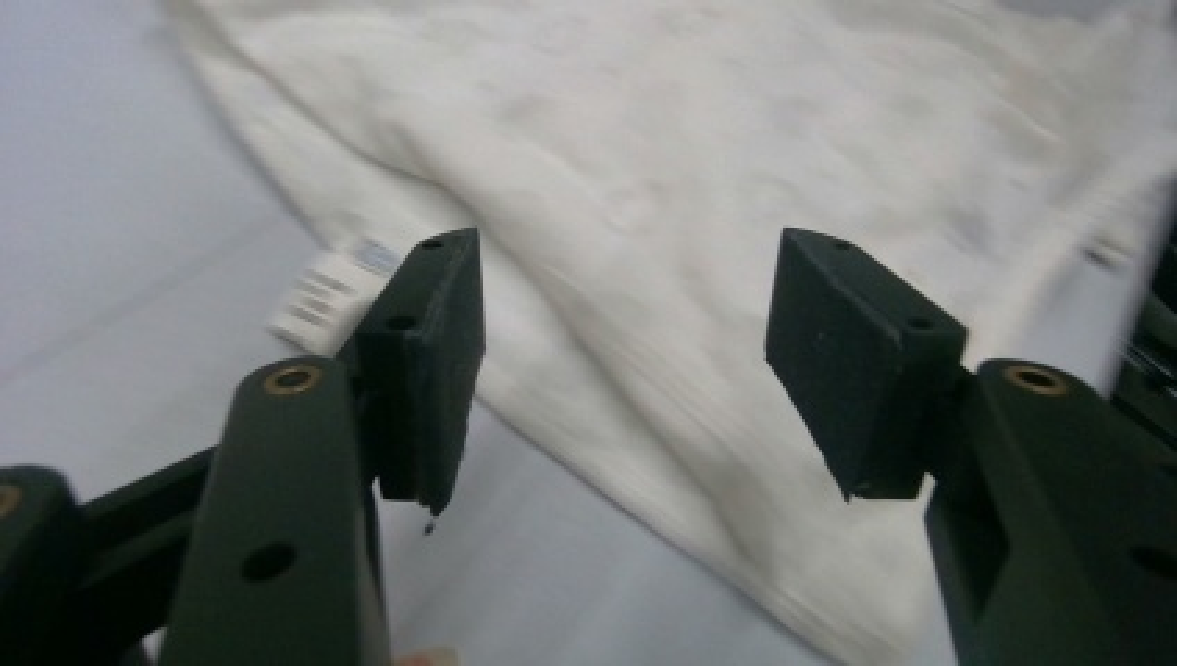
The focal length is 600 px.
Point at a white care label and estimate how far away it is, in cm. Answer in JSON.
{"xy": [340, 284], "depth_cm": 14.5}
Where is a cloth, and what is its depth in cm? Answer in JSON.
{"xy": [625, 131], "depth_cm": 18.3}
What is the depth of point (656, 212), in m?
0.171
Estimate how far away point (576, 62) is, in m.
0.192
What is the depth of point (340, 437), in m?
0.067
